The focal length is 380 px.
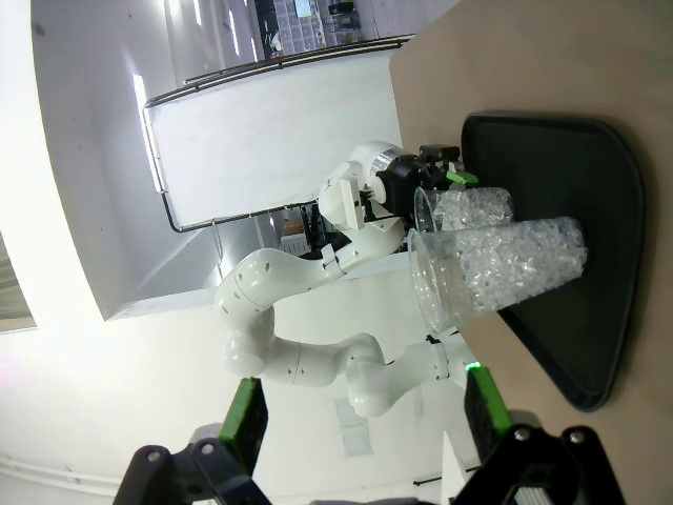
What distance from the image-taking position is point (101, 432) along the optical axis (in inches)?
88.04

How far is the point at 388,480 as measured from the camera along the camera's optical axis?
8.315 ft

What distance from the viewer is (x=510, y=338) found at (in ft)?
1.598

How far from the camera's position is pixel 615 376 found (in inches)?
9.35

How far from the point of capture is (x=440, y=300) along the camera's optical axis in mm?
263

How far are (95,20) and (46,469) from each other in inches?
157.29

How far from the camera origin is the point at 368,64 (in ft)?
6.926

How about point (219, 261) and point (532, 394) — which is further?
point (219, 261)

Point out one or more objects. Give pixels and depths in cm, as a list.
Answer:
- tray (557, 347): 35.1 cm

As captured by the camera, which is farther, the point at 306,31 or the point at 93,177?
the point at 306,31

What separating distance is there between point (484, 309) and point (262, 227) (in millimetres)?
6059

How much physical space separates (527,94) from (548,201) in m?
0.110

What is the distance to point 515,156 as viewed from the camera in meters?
0.374

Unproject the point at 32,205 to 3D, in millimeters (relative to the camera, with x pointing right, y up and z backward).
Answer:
(-1948, 367, -1812)

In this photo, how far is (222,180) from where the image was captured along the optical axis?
2.320 metres

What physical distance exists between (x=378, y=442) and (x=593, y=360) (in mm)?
2403

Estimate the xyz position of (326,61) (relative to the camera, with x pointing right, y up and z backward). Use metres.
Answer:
(-0.066, 1.255, -2.106)

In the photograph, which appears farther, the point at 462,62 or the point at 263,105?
the point at 263,105
